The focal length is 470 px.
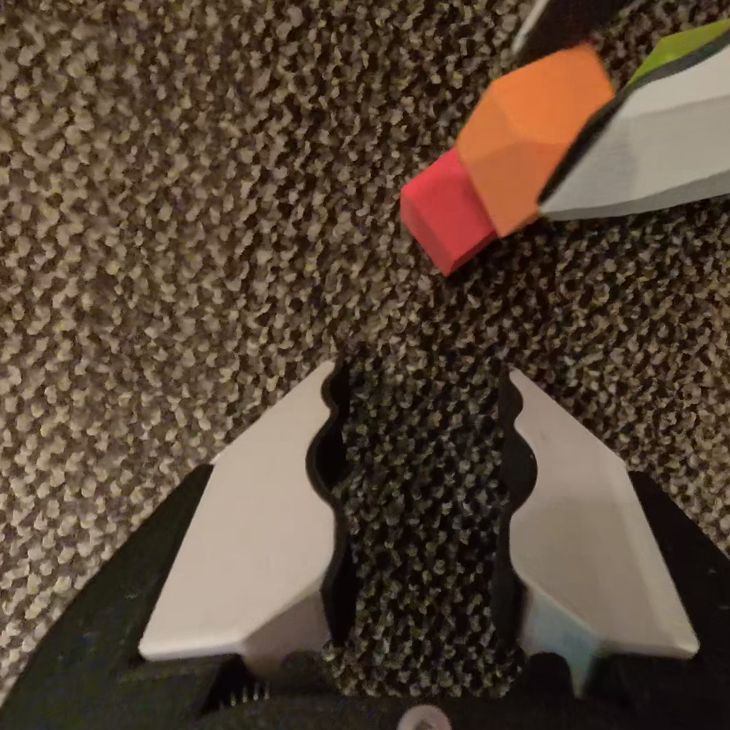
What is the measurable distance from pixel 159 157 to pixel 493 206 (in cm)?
11.4

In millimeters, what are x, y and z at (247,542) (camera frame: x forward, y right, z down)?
(78, -19, 30)

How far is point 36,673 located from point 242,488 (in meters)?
0.04

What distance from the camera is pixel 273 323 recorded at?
16.7 cm

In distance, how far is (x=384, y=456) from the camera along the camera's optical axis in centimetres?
16.2

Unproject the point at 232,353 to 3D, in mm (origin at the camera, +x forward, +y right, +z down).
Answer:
(167, -43, -2)

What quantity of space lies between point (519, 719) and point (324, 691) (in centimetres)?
2.3

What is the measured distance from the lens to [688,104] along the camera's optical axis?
0.07 m

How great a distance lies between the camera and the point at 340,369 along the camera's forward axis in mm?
138

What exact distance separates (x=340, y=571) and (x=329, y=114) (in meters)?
0.15

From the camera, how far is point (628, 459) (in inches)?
6.16

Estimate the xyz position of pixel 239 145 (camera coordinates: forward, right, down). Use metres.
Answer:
(0.170, -0.039, -0.069)

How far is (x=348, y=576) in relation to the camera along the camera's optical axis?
0.07 m

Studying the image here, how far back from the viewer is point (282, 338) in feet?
0.55

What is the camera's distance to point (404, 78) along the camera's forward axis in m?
0.17

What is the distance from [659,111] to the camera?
0.227 ft
